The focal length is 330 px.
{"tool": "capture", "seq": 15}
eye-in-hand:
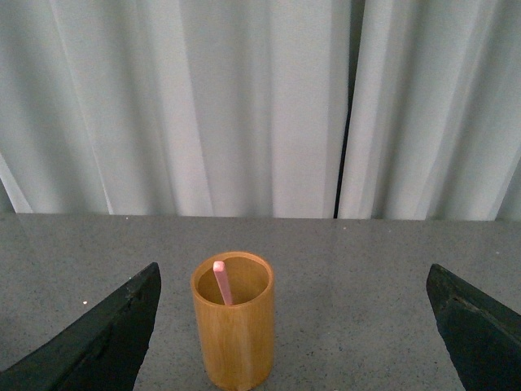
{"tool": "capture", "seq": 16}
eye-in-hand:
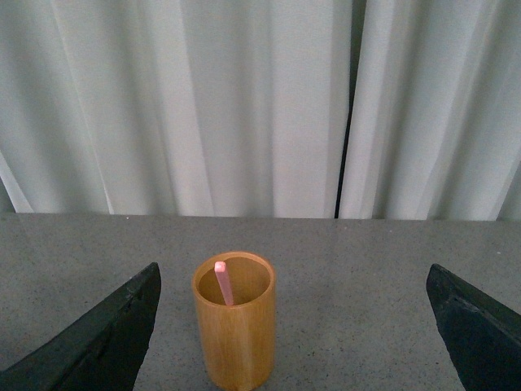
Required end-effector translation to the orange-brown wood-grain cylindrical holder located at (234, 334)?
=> 3.3cm to the left, 18.6cm down, 12.0cm forward
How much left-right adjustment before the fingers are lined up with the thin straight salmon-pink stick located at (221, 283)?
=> 3.7cm to the left
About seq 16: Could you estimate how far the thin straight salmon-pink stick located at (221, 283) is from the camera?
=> 23.9cm
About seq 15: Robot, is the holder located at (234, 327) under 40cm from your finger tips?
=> Yes
